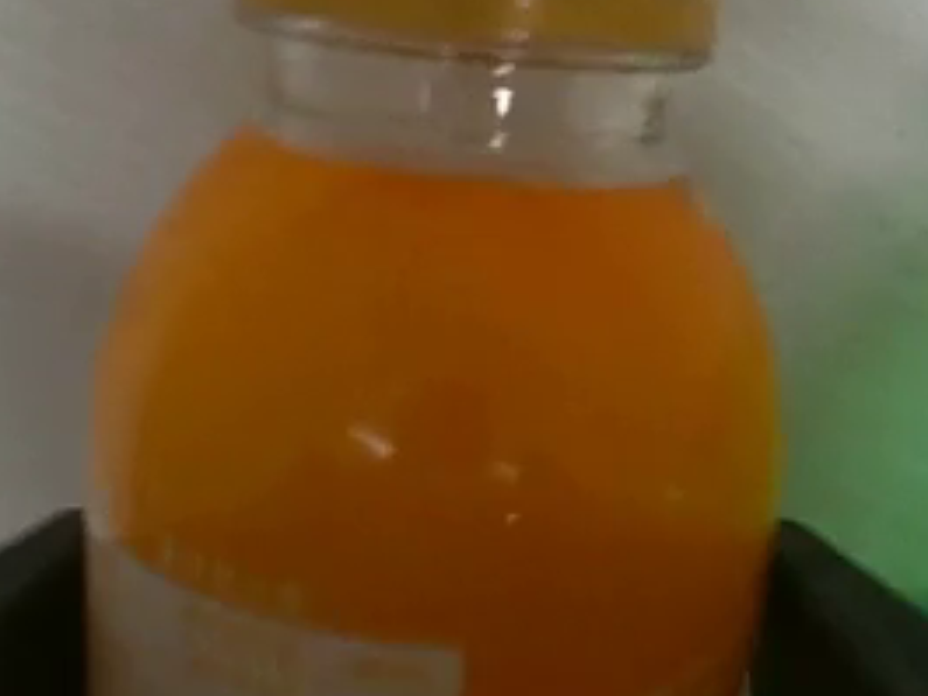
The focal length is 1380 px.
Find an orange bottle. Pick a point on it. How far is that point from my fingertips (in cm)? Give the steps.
Where the fingertips would meet: at (424, 546), depth ~ 14.9 cm
Orange bottle: at (435, 491), depth ~ 10.0 cm
Ahead = object depth - fingertip depth = 10.0 - 14.9 = -4.9 cm
Right of the fingertips ~ 0.3 cm
Down from the fingertips ~ -0.9 cm
Straight-line distance = sqrt(ahead**2 + right**2 + down**2) = sqrt((-4.9)**2 + 0.3**2 + (-0.9)**2) = 5.0 cm
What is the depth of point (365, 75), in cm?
10.2
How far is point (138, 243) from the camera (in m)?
0.153
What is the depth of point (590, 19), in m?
0.101
